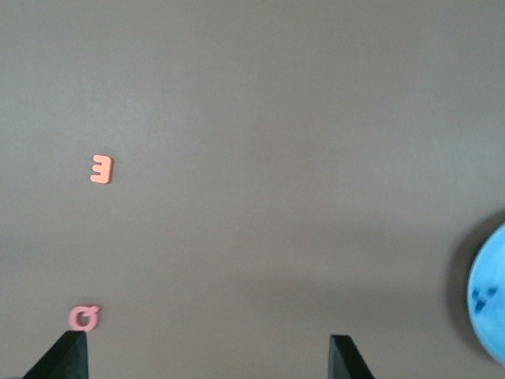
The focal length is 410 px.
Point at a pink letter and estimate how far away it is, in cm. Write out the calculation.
Pixel: (83, 317)
Edge pixels: (68, 318), (99, 318)
Size in the image = 99 - 68 = 31 px
Real size: about 3.7 cm
Distance from the camera = focal length * real size / size in the image = 410 * 3.7 / 31 = 48.9 cm
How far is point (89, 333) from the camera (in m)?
0.500
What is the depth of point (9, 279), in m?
0.497
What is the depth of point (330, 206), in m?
0.489
